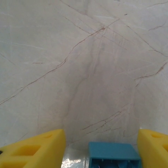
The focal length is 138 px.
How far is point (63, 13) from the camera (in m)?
0.096
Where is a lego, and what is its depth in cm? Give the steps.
Pixel: (114, 154)
Edges: (89, 155), (138, 155)
Span in the image = 138 − 89 = 49 px
Actual span ≈ 3.2 cm
Distance = focal length × actual span ÷ span in the image = 138 × 3.2 ÷ 49 = 9.0 cm
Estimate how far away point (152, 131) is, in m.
0.083
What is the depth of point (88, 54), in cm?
9.9
